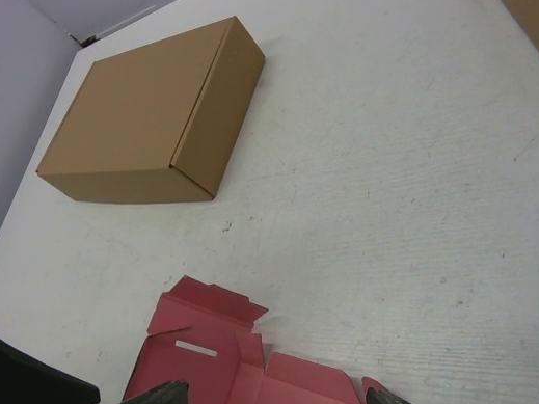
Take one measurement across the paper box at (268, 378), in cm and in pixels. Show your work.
True span ≈ 13.4 cm
Endpoints: (131, 378), (348, 378)
Span in the image = 348 − 131 = 217 px
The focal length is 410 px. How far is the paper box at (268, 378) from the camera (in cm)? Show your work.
Distance from the camera = focal length × true span ÷ span in the image = 410 × 13.4 ÷ 217 = 25.3 cm
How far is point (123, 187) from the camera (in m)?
0.424
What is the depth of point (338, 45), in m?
0.385
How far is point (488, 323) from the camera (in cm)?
23.0
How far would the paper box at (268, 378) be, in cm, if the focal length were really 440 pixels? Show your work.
Distance from the camera = focal length × true span ÷ span in the image = 440 × 13.4 ÷ 217 = 27.2 cm
